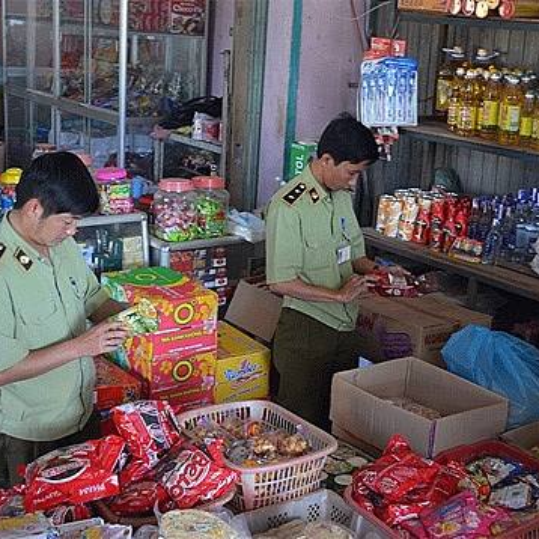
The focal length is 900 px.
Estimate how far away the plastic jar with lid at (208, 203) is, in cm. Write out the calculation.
Edge pixels: (209, 176), (214, 237)
Real size ≈ 31.0 cm
Apparent size = √((214 - 209)² + (237 - 176)²) = 61 px
Depth = focal length · real size / apparent size = 900 · 31.0 / 61 = 457.4 cm
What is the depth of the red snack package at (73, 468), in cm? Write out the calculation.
Edge pixels: (23, 485), (122, 458)
Real size ≈ 23.9 cm
Apparent size = √((122 - 23)² + (485 - 458)²) = 103 px
Depth = focal length · real size / apparent size = 900 · 23.9 / 103 = 208.8 cm
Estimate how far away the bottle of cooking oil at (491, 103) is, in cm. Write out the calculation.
Edge pixels: (493, 68), (487, 139)
Real size ≈ 37.8 cm
Apparent size = √((493 - 487)² + (139 - 68)²) = 71 px
Depth = focal length · real size / apparent size = 900 · 37.8 / 71 = 479.2 cm
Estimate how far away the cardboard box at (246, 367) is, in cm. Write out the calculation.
Edge pixels: (222, 321), (219, 403)
Real size ≈ 35.0 cm
Apparent size = √((222 - 219)² + (403 - 321)²) = 82 px
Depth = focal length · real size / apparent size = 900 · 35.0 / 82 = 384.1 cm
